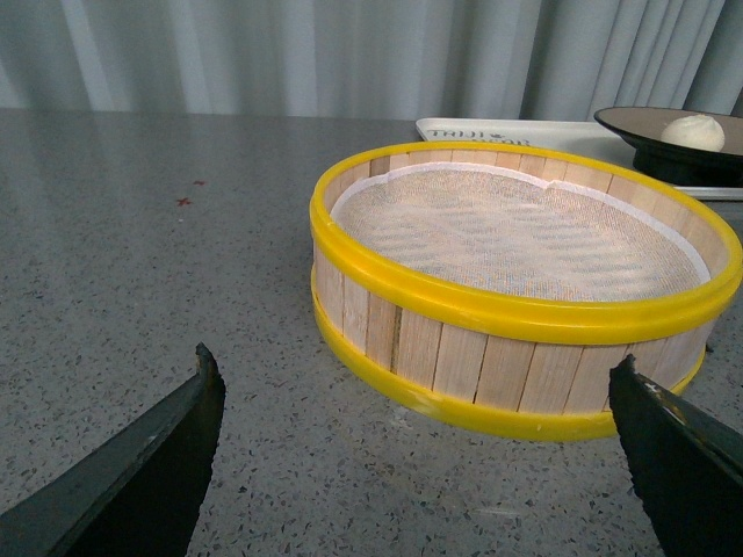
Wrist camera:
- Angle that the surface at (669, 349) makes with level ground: 89°
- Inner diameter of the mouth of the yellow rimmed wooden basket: 0.213 m
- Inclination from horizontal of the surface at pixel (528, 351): 89°
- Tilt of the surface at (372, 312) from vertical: 2°
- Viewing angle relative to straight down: 59°
